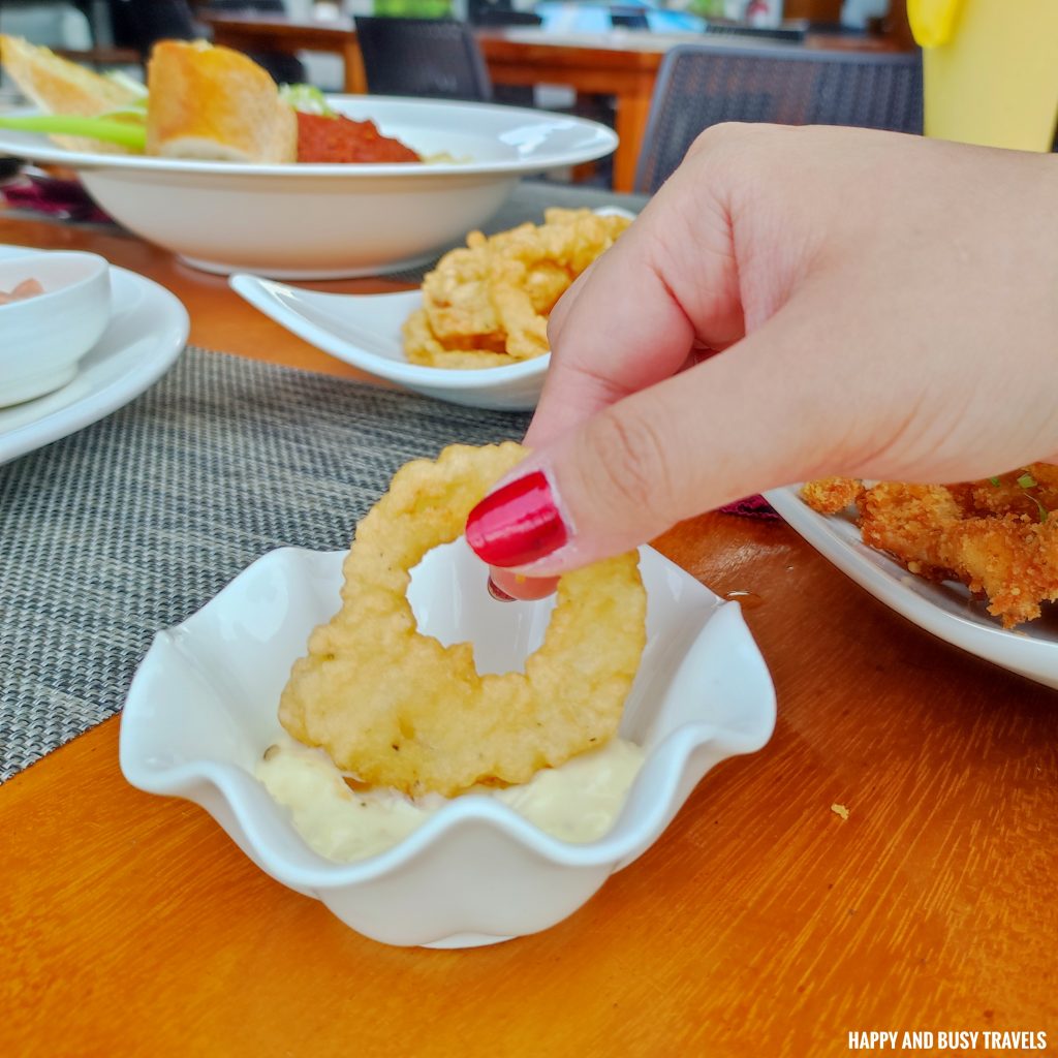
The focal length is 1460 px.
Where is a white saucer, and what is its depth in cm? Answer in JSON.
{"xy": [384, 342], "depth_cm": 39.3}
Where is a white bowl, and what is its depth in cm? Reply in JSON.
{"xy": [470, 837], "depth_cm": 21.7}
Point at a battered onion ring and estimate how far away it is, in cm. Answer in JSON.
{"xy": [441, 687], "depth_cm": 24.8}
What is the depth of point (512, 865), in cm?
22.0
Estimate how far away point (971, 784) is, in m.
0.259
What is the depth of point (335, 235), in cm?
44.5
